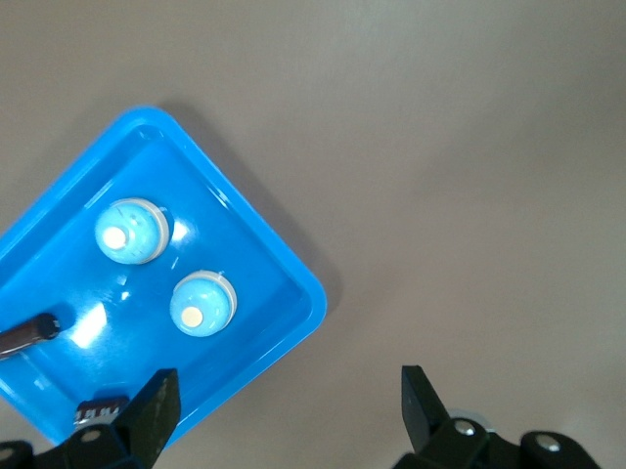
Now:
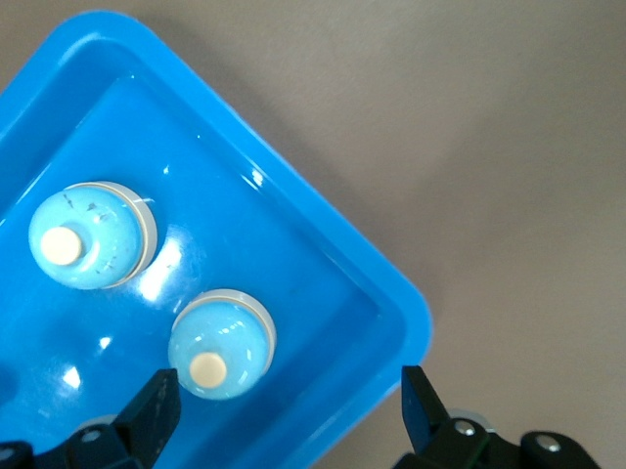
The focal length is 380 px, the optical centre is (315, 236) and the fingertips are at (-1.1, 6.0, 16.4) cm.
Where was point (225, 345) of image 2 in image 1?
[204, 304]
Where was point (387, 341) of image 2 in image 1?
[303, 311]
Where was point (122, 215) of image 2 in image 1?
[149, 222]
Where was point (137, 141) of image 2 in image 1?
[160, 176]
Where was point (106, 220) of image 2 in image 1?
[140, 225]
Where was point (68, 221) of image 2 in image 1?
[120, 224]
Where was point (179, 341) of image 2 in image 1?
[176, 300]
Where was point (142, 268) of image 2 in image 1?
[158, 253]
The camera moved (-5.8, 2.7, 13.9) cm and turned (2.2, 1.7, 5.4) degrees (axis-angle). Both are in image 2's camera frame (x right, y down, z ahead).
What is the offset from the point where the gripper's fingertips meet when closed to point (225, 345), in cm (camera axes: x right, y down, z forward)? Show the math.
Same point in image 1: (204, 304)
Lens distortion: small
Without the rotation = (204, 304) rotated by (-2.2, -1.7, -5.4) degrees = (198, 331)
Parallax in x = 198 - 225 = -27 px
Pixels from centre = 198 - 315 = -117 px
Depth = (focal length * move right - pixels from centre * move ahead) / parallax = (380 * (-5.8) - (-117) * 13.9) / (-27) = (-2204 - (-1626.3)) / (-27) = -577.7 / (-27) = 21.4 cm
Right of the camera = (x - centre x) * depth / focal length = (225 - 315) * 21.4 / 380 = -5.1 cm
Down from the camera = (y - centre y) * depth / focal length = (345 - 236) * 21.4 / 380 = 6.1 cm
Offset = (right, down, depth) - fingertips = (-5.1, 6.1, 21.4) - (-1.1, 6.0, 16.4) = (-4.0, 0.1, 5.0) cm
Would the fingertips close on that exact spot? no
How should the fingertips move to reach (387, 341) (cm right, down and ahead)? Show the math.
Same point in image 1: (303, 311)
Lens distortion: small
Without the rotation = (303, 311) rotated by (-2.2, -1.7, -5.4) degrees = (299, 328)
Parallax in x = 299 - 387 = -88 px
Pixels from centre = 299 - 315 = -16 px
Depth = (focal length * move right - pixels from centre * move ahead) / parallax = (380 * (-5.8) - (-16) * 13.9) / (-88) = (-2204 - (-222.4)) / (-88) = -1981.6 / (-88) = 22.5 cm
Right of the camera = (x - centre x) * depth / focal length = (387 - 315) * 22.5 / 380 = 4.3 cm
Down from the camera = (y - centre y) * depth / focal length = (341 - 236) * 22.5 / 380 = 6.2 cm
Offset = (right, down, depth) - fingertips = (4.3, 6.2, 22.5) - (-1.1, 6.0, 16.4) = (5.4, 0.2, 6.1) cm
Would the fingertips close on that exact spot? no
